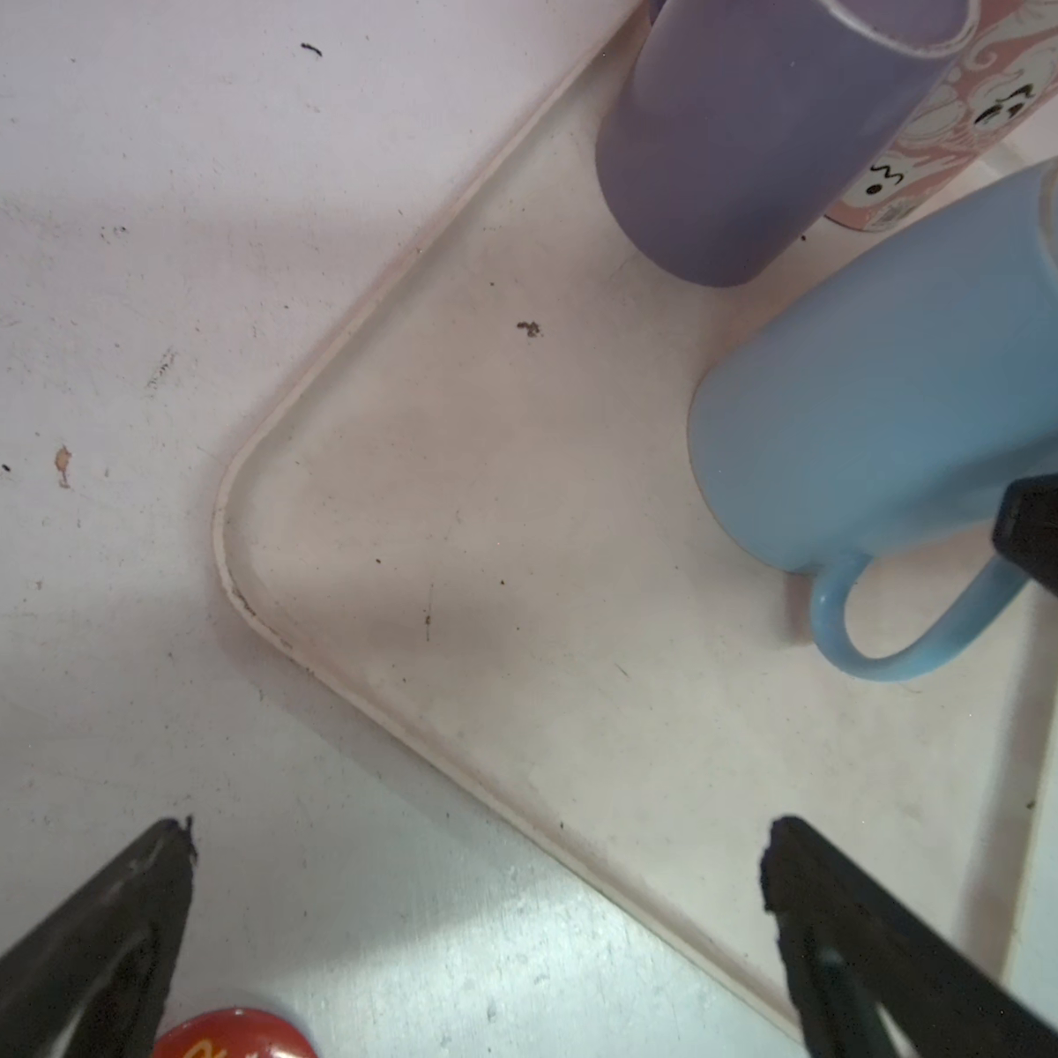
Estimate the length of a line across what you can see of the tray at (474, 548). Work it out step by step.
Physical size ~ 27.5 cm
Opposite edges: (391, 271), (1024, 854)
Size in pixels = sqrt((1024 - 391)**2 + (854 - 271)**2) = 861 px
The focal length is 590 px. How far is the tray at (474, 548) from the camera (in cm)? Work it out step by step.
Distance from the camera = focal length * physical size / size in pixels = 590 * 27.5 / 861 = 18.8 cm
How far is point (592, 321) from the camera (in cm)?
21.5
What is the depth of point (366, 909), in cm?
15.1
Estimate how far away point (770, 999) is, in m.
0.169
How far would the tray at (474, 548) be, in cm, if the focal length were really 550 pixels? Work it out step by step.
Distance from the camera = focal length * physical size / size in pixels = 550 * 27.5 / 861 = 17.6 cm
